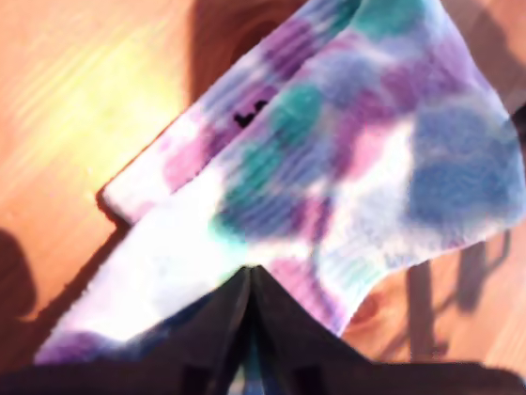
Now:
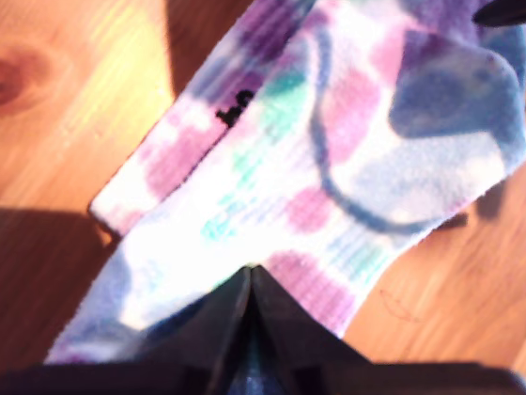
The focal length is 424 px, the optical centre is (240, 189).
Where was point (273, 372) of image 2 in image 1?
on the gripper
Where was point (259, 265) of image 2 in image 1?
moved
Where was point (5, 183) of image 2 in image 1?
out of view
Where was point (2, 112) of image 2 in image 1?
out of view
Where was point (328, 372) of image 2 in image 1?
on the gripper
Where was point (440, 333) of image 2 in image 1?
out of view
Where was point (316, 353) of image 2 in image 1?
on the gripper
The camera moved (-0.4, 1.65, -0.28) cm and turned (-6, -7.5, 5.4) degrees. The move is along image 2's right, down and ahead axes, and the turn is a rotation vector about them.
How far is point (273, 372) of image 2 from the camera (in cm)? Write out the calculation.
In image 1: it moves with the camera, so can't triangulate
Depth by eye ~ 9.3 cm
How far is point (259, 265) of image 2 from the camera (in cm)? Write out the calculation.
In image 1: it moved, so can't triangulate
Depth by eye ~ 13.0 cm
